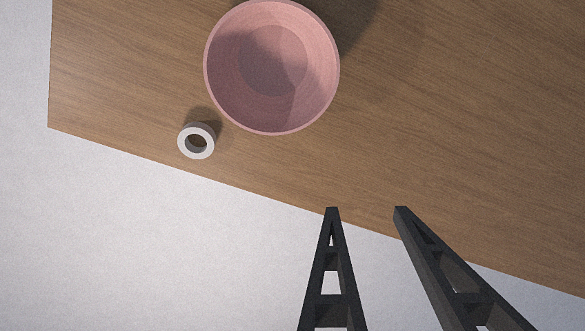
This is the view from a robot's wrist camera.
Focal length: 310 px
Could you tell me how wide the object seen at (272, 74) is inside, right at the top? 150 mm
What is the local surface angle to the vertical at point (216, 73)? 26 degrees
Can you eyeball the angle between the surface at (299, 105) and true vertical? 36 degrees
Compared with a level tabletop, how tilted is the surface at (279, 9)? 58 degrees
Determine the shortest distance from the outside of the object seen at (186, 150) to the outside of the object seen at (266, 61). 59 mm
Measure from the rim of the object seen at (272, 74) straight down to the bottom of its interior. 54 mm
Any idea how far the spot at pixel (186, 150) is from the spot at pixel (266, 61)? 173 mm
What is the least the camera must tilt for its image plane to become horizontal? 32 degrees
